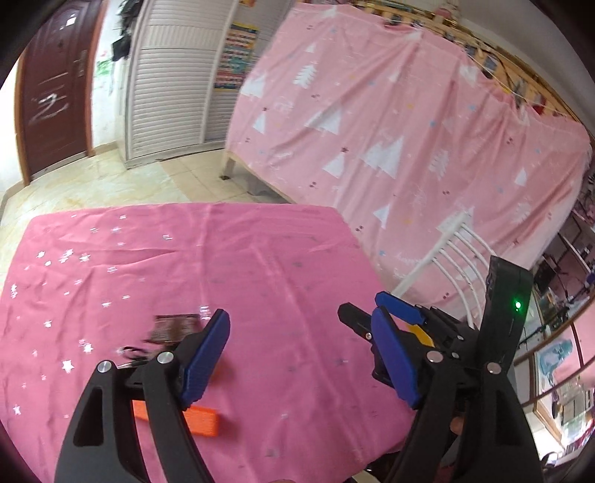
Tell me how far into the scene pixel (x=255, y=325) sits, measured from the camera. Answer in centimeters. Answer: Roughly 23 cm from the viewpoint.
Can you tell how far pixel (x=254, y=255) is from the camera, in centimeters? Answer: Estimated at 29 cm.
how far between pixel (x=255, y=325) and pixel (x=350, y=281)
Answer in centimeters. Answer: It's about 15 cm.
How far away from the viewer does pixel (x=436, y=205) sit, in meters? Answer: 0.97 m.
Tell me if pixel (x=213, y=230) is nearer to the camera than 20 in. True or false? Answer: True.
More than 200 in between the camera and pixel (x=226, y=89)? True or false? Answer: False.
